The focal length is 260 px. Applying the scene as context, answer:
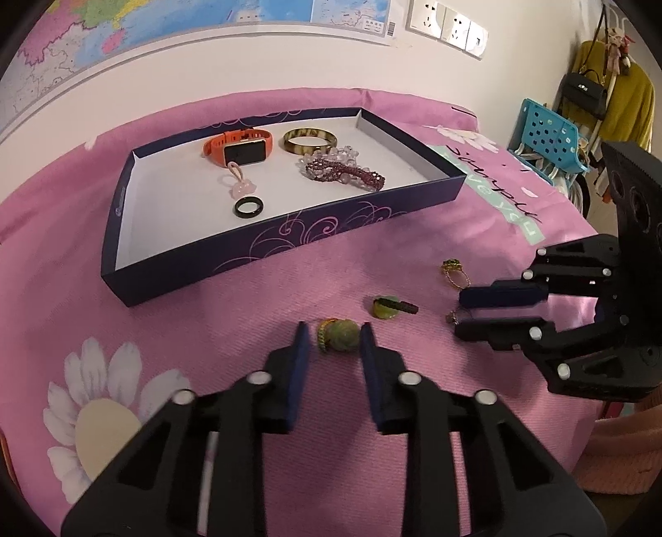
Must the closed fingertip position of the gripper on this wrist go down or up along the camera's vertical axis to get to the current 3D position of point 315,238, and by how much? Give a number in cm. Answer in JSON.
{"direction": "up", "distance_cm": 5.4}

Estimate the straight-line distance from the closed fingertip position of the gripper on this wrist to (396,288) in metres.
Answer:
0.051

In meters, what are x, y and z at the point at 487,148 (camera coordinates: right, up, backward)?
(0.296, 0.228, -0.385)

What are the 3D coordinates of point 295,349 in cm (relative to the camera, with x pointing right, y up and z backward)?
(-1.5, -3.3, -9.7)

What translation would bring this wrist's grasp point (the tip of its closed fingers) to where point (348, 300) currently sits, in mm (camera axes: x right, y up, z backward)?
(9, 15, -15)

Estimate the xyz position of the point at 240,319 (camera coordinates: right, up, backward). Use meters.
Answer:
(-0.050, -0.028, -0.129)

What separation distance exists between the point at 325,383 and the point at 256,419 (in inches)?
2.22

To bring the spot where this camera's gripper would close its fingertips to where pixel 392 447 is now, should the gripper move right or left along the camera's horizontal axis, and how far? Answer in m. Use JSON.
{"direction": "right", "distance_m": 0.028}

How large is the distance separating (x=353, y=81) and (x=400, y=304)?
0.395m

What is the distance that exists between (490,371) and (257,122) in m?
0.321

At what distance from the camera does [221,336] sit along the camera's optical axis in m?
0.122

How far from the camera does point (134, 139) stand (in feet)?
0.751

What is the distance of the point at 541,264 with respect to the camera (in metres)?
0.129

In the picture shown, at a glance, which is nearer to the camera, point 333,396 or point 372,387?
point 372,387

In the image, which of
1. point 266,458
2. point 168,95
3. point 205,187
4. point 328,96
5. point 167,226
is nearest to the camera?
point 266,458

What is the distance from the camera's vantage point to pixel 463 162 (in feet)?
1.002

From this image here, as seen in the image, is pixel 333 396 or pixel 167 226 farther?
pixel 167 226

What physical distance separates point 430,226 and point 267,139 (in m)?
0.172

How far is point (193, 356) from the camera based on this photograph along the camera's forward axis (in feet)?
0.365

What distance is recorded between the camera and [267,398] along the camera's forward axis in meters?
0.072

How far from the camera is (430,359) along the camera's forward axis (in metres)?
0.127

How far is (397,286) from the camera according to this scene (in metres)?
0.157

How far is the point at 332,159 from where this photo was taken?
0.779 feet

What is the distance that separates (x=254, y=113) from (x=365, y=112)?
15.5 centimetres

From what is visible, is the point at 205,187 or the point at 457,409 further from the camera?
the point at 205,187

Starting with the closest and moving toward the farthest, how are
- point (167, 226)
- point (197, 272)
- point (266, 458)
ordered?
point (266, 458)
point (197, 272)
point (167, 226)

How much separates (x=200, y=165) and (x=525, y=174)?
1.652 feet
